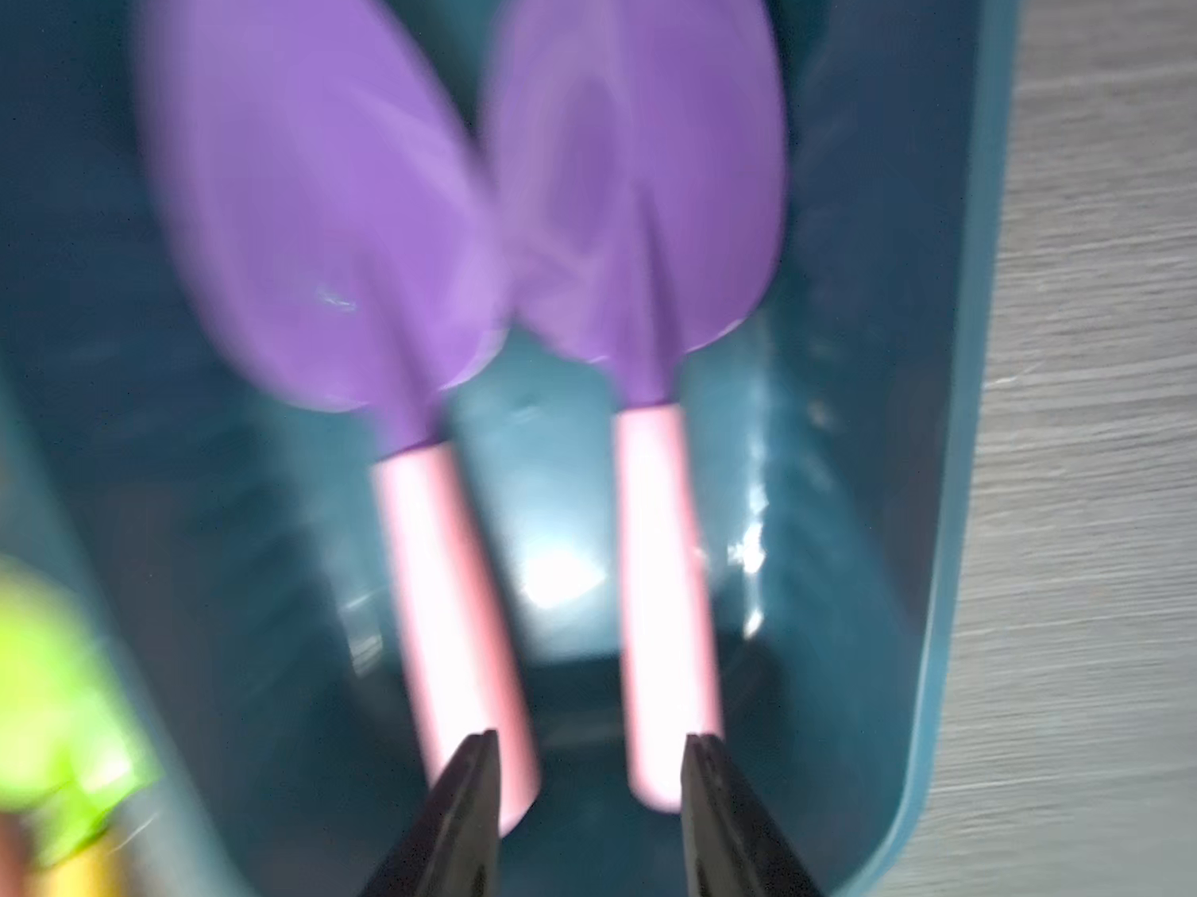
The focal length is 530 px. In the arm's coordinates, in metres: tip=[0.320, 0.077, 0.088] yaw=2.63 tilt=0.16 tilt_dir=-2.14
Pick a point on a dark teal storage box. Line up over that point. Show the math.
Dark teal storage box: pixel (208, 521)
Where the gripper would land: (605, 552)
Gap right in the image ≈ -0.097 m
Gap up in the image ≈ 0.022 m
Image right, in the arm's axes = (cos(yaw), sin(yaw)) = (cos(2.63), sin(2.63)) = (-0.872, 0.490)
Image up, in the arm's axes = (-sin(yaw), cos(yaw)) = (-0.490, -0.872)
Move = gap right · image right + gap up · image up = -0.097 · (-0.872, 0.490) + 0.022 · (-0.490, -0.872) = (0.074, -0.067) m
Goal = tip + move = (0.320, 0.077) + (0.074, -0.067) = (0.394, 0.010) m
Distance to move = √(0.074² + (-0.067)²) = 0.100 m
Lined up before moving (within 0.02 m)? 0.100 ≥ 0.02, so no
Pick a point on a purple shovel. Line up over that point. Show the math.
Purple shovel: pixel (637, 138)
Where the gripper would land: (605, 552)
Gap right in the image ≈ 0.007 m
Gap up in the image ≈ 0.105 m
Image right, in the arm's axes = (cos(yaw), sin(yaw)) = (cos(2.63), sin(2.63)) = (-0.872, 0.490)
Image up, in the arm's axes = (-sin(yaw), cos(yaw)) = (-0.490, -0.872)
Move = gap right · image right + gap up · image up = 0.007 · (-0.872, 0.490) + 0.105 · (-0.490, -0.872) = (-0.058, -0.088) m
Goal = tip + move = (0.320, 0.077) + (-0.058, -0.088) = (0.262, -0.011) m
Distance to move = √((-0.058)² + (-0.088)²) = 0.105 m
Lined up before moving (within 0.02 m)? 0.105 ≥ 0.02, so no
